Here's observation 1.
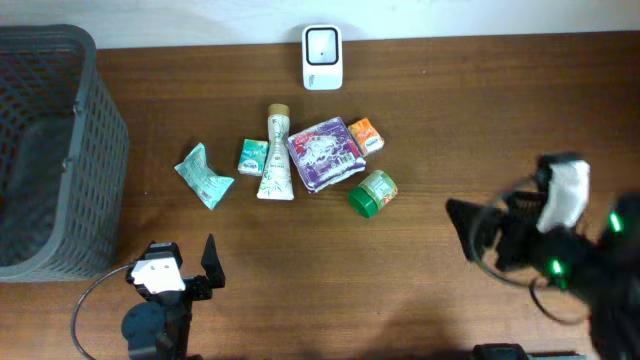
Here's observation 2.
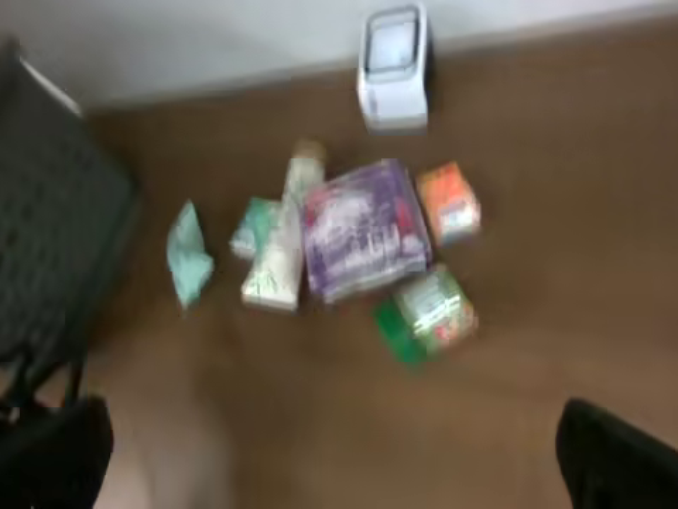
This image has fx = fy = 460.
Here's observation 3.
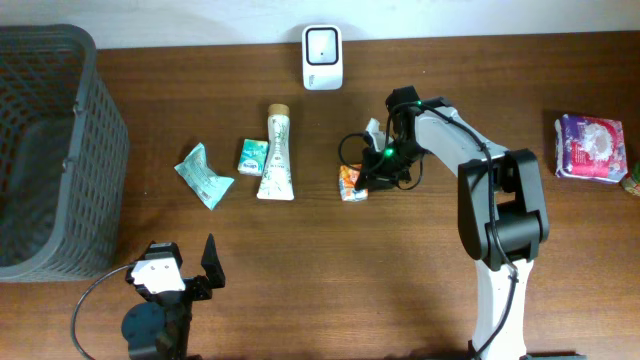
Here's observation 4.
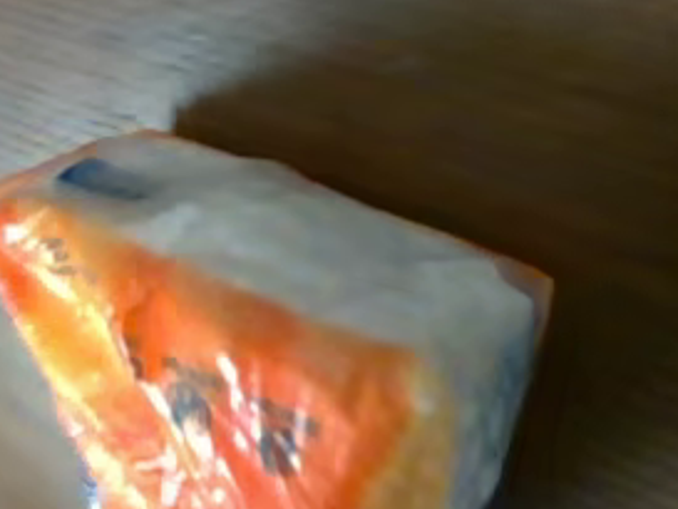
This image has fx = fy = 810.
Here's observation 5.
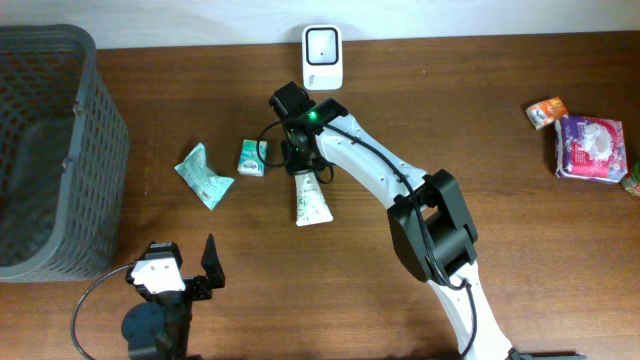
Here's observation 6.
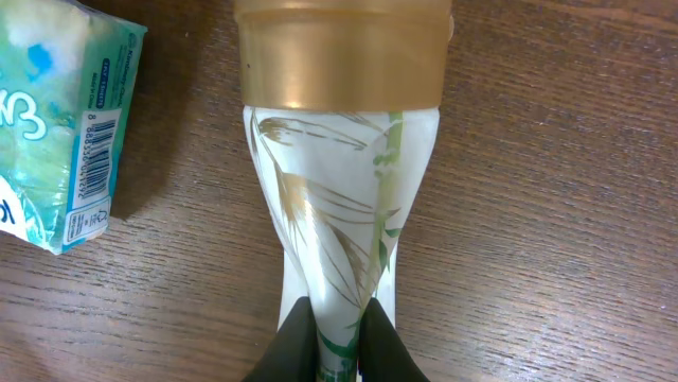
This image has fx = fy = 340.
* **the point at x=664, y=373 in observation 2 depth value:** 15.0 inches
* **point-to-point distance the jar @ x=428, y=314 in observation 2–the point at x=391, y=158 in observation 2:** 10.5 inches
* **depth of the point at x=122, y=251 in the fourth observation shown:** 2.8 inches
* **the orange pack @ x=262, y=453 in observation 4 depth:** 2.5 inches
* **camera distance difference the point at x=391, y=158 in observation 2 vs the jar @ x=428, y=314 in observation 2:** 7.6 inches
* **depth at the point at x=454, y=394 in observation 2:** 17.3 inches
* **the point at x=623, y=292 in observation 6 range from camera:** 4.7 inches
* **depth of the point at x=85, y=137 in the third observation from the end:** 4.0 inches
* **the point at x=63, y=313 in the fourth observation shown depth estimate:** 3.0 inches
